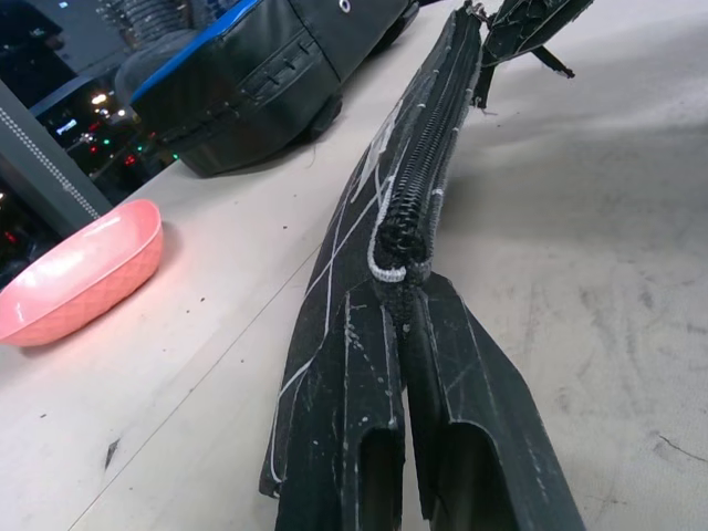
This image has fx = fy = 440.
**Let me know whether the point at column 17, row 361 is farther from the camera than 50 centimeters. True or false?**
False.

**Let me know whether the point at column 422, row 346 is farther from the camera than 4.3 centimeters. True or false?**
True.

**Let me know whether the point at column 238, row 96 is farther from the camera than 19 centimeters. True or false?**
True.

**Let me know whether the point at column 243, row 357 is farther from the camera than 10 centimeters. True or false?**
True.

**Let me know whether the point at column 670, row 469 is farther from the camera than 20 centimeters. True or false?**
False.

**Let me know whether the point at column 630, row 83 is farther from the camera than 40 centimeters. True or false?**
False.

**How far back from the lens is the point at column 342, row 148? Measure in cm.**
37.7 centimeters.

